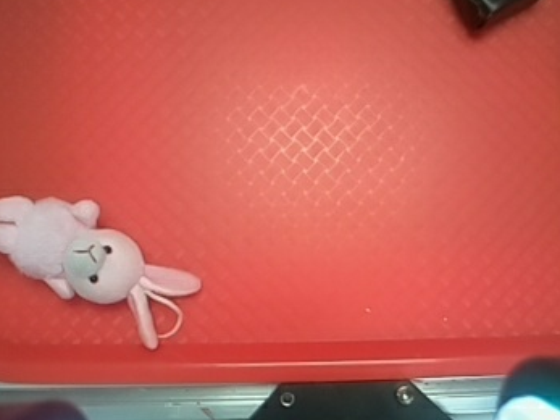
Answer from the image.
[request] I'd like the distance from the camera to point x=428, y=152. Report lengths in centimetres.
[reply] 29.0 cm
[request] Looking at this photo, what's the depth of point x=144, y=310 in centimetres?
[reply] 27.0 cm
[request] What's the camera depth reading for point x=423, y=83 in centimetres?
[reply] 29.5 cm
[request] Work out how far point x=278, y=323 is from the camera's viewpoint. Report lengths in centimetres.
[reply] 27.9 cm
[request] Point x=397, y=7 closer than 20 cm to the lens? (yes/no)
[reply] no
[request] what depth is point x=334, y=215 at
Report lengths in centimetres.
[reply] 28.6 cm
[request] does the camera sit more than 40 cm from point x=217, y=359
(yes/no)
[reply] no
